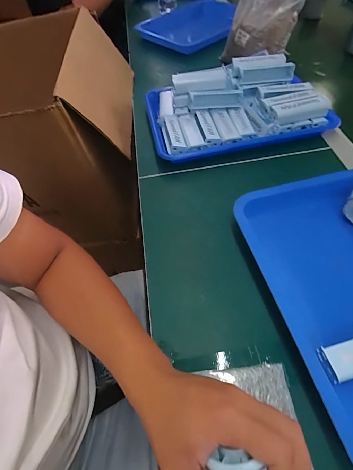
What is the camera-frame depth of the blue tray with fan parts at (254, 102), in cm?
52.1
